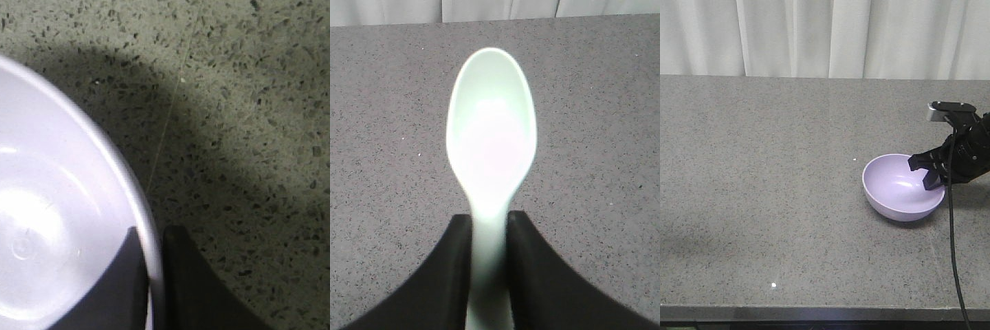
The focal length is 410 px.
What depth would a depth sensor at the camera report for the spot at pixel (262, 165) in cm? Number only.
13.7

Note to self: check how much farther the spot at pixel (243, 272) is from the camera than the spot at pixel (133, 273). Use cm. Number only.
5.2

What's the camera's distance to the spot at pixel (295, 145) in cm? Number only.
13.5

